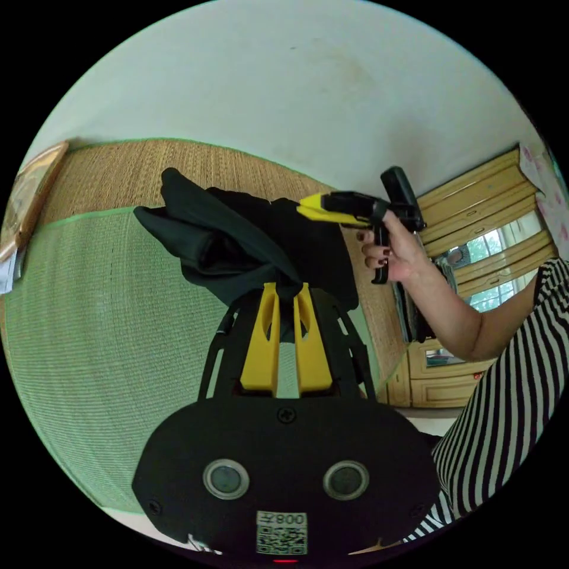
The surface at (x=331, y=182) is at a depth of 84.2 cm.
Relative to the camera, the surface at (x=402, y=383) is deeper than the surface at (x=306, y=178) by 77.1 cm.
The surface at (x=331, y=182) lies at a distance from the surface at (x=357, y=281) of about 60.5 cm.
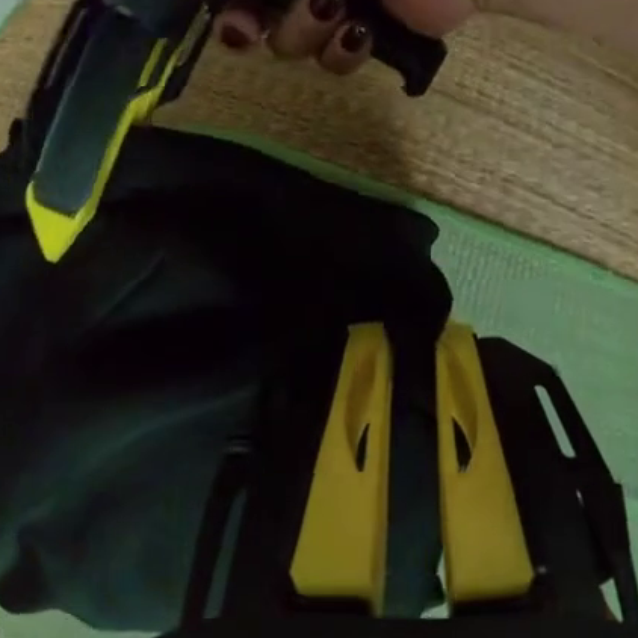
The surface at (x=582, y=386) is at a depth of 37.2 cm.
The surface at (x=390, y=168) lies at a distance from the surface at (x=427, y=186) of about 4.1 cm.
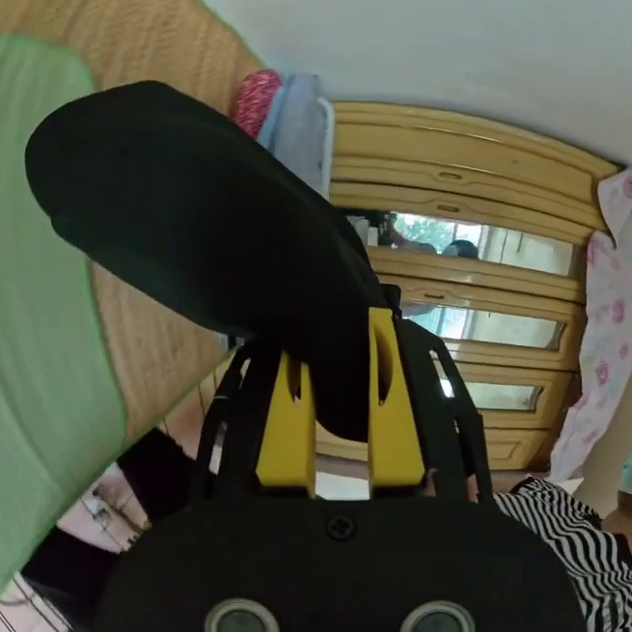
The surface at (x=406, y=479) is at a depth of 5.9 cm.
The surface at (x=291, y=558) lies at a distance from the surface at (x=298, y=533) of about 0.6 cm.
